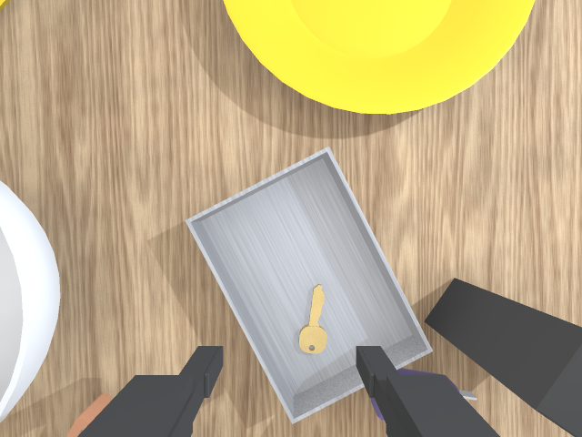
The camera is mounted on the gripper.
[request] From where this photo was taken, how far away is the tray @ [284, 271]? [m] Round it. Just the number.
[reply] 0.19
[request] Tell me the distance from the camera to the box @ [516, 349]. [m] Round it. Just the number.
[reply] 0.12
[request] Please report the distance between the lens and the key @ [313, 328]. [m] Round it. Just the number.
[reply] 0.18
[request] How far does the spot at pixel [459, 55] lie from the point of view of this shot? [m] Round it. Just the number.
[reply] 0.17
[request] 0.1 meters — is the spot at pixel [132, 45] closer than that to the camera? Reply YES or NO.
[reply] NO
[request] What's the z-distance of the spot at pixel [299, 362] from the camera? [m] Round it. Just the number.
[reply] 0.19
